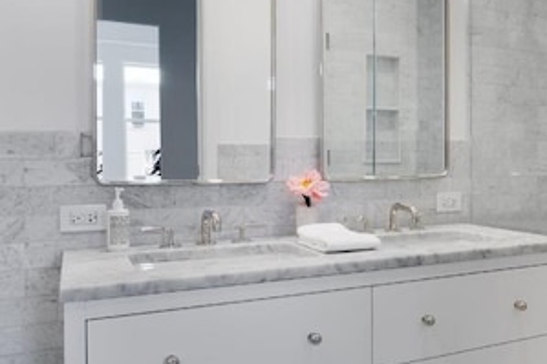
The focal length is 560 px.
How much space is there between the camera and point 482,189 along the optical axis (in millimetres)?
2424

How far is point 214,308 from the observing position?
1.49m

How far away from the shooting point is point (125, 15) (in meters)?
1.99

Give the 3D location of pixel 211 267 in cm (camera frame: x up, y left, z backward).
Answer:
(-24, 16, -158)

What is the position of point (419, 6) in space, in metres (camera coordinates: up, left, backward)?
(0.77, -0.64, -2.37)

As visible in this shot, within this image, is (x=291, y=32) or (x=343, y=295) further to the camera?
(x=291, y=32)

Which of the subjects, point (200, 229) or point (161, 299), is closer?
point (161, 299)

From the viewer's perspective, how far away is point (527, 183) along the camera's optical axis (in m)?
2.30

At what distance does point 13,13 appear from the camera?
6.31 ft

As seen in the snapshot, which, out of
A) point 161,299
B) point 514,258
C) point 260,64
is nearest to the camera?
point 161,299

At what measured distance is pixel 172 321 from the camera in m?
1.46

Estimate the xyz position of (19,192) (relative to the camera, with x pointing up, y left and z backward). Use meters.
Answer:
(-0.04, 0.77, -1.93)

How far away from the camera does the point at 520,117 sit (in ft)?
7.68

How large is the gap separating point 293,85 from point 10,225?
1.05 m

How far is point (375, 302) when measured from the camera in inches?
64.1

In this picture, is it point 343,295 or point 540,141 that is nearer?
point 343,295

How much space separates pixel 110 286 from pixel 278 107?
3.35 feet

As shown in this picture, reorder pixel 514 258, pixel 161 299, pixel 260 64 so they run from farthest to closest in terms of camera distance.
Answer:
pixel 260 64, pixel 514 258, pixel 161 299

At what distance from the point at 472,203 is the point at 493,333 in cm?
82

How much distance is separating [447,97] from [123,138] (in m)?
1.35

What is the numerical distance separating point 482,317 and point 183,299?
956 millimetres

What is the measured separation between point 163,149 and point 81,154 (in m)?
0.25

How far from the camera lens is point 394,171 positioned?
7.64ft
